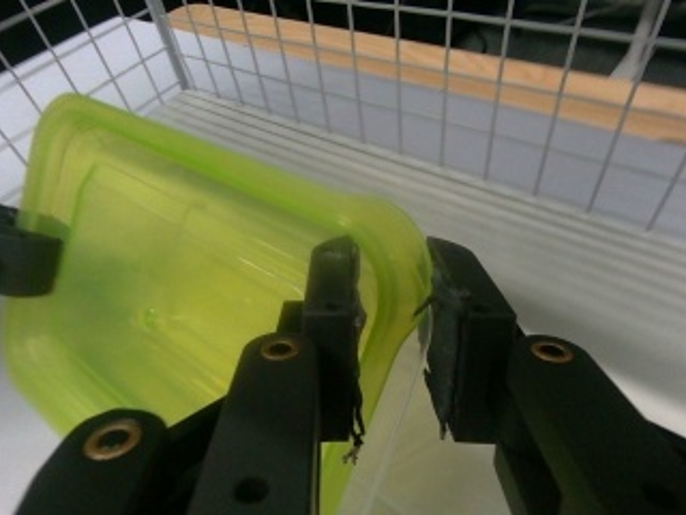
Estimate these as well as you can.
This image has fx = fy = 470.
Would you say pixel [455, 271] is behind the white ribbed floor at [573, 247], depth-wise, from the camera's view? Write 1 for yes and 0 for no. 0
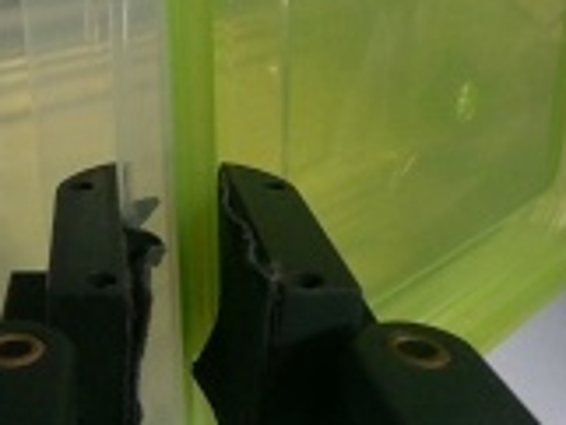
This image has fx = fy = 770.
Would you say the yellow-green lid at [391, 50] is behind pixel [550, 412], depth-wise, from the camera's view? Write 1 for yes and 0 for no. 0
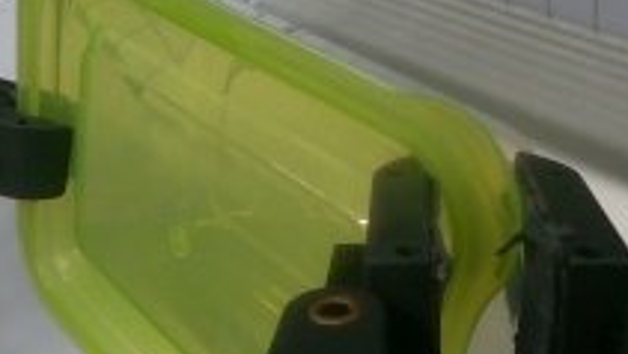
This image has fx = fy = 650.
Would you say the green lid at [227, 165] is behind pixel [436, 322], depth-wise, from the camera's view? Write 1 for yes and 0 for no. 1
